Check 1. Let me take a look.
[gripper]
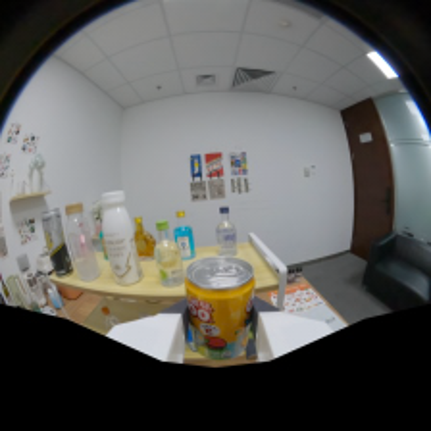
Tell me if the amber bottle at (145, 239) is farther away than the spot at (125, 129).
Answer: no
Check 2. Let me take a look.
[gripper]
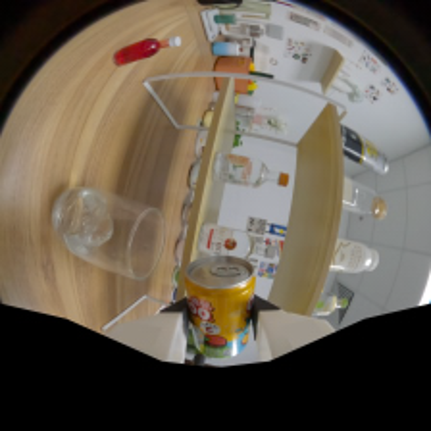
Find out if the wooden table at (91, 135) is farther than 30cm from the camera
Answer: no
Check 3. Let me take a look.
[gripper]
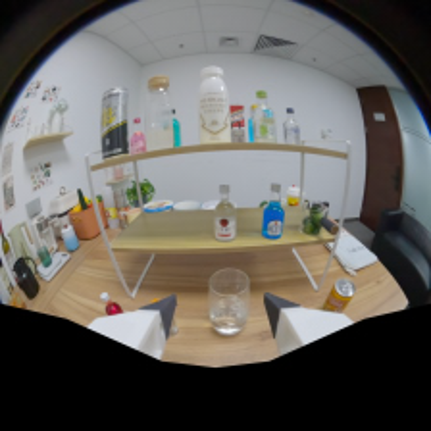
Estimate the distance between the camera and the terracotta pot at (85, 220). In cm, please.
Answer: 60.5
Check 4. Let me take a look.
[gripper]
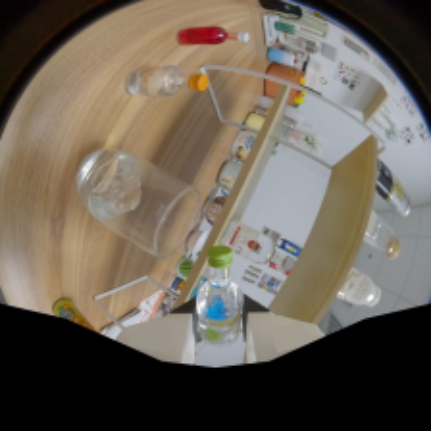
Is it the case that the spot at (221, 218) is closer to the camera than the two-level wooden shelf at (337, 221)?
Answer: yes
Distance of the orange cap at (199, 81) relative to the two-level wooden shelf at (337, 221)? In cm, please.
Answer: 27.5
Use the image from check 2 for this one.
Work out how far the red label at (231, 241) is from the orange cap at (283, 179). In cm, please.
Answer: 10.2
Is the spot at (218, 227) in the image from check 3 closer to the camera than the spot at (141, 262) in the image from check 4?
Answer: yes
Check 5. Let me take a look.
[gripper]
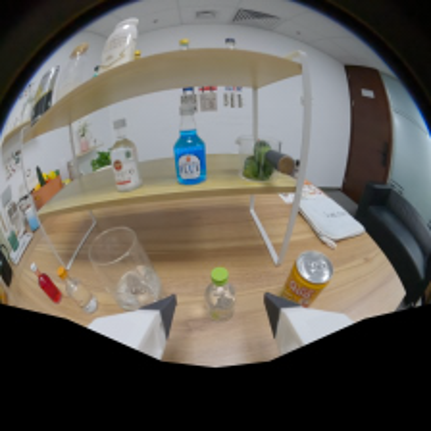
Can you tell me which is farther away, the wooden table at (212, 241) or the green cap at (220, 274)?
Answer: wooden table
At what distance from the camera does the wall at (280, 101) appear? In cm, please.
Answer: 159.8
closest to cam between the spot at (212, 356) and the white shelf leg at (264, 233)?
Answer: spot at (212, 356)
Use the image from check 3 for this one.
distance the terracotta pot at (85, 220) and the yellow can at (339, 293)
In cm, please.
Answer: 92.2
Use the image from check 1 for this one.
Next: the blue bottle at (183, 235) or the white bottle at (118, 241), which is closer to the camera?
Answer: white bottle
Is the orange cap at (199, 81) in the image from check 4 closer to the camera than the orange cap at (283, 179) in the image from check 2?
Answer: yes
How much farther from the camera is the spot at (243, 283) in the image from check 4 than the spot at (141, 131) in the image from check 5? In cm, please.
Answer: 29.3
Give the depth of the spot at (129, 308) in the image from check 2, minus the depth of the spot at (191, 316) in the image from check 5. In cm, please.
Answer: 10.8
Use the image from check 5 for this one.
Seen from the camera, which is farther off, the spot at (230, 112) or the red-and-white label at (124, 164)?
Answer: spot at (230, 112)
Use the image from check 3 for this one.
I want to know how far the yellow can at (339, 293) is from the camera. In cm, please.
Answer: 21.6
